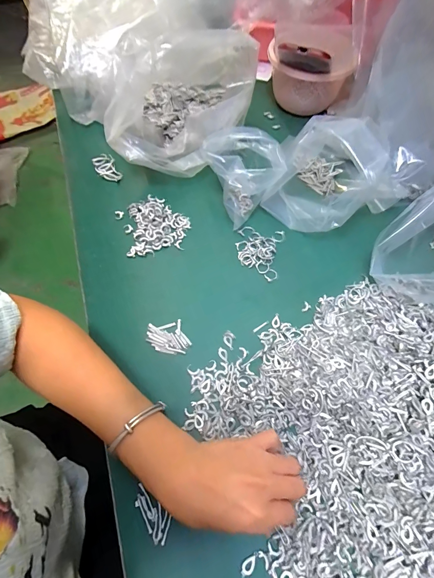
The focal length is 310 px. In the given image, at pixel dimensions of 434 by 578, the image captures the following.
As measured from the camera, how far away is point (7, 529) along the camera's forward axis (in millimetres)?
180

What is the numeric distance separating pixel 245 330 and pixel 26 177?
1.507 m

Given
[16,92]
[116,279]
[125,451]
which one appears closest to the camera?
[125,451]

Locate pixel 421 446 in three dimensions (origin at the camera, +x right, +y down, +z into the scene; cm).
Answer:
(20.0, 15.4, 30.3)

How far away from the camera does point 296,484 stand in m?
0.262

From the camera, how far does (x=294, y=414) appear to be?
0.331m

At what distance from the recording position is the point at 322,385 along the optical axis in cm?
32.9

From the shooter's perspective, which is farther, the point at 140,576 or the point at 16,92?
the point at 16,92

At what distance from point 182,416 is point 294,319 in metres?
0.174

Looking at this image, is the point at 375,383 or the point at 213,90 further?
the point at 213,90

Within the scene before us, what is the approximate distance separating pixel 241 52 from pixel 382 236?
0.297 metres

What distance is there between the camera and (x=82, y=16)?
48.3cm

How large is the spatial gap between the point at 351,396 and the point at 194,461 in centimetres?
17.2

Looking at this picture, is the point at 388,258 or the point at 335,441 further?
the point at 388,258

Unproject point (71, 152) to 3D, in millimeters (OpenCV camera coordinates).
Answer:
(-245, -231, 524)

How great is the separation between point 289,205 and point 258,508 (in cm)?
37.7

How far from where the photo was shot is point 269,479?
0.251m

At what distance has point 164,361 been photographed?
1.181 feet

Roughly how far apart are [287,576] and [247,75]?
56.5 centimetres

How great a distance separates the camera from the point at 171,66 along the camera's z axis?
0.392 meters

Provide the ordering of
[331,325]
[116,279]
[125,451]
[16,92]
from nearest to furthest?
1. [125,451]
2. [331,325]
3. [116,279]
4. [16,92]

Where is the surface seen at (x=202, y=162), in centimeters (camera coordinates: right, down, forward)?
(-2.2, -19.4, 47.6)

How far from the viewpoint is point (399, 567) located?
26.8cm
